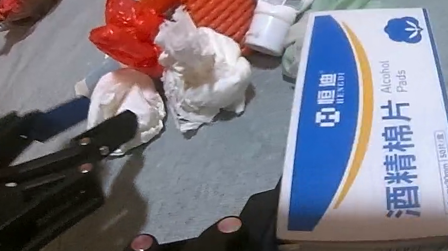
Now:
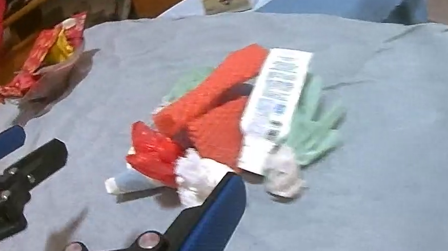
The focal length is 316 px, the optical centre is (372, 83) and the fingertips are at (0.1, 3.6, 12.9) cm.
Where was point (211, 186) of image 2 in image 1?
[203, 57]
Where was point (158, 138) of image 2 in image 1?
[139, 9]
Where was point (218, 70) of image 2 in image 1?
out of view
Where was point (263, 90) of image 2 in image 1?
out of view
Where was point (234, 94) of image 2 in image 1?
out of view
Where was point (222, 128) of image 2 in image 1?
out of view
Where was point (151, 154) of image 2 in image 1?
[127, 29]
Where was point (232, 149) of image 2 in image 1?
[240, 19]
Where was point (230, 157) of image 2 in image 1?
[238, 29]
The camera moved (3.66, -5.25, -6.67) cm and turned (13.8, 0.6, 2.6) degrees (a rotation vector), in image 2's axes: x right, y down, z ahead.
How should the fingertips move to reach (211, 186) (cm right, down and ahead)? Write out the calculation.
Match in image 1: (203, 57)
Lens distortion: too large to triangulate
Depth: about 21.8 cm
Right of the camera: about -12.9 cm
Down from the camera: about 8.2 cm
Offset = (right, down, depth) - fingertips = (-12.9, 8.2, 21.8) - (0.1, 3.6, 12.9) = (-13.0, 4.6, 8.9) cm
Is that point where the fingertips would close? no
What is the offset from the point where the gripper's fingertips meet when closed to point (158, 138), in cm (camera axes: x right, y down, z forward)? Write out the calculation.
Match in image 1: (139, 9)
Lens distortion: too large to triangulate
Depth: about 23.1 cm
Right of the camera: about -19.2 cm
Down from the camera: about 4.9 cm
Offset = (right, down, depth) - fingertips = (-19.2, 4.9, 23.1) - (0.1, 3.6, 12.9) = (-19.3, 1.3, 10.2) cm
Is that point where the fingertips would close? no
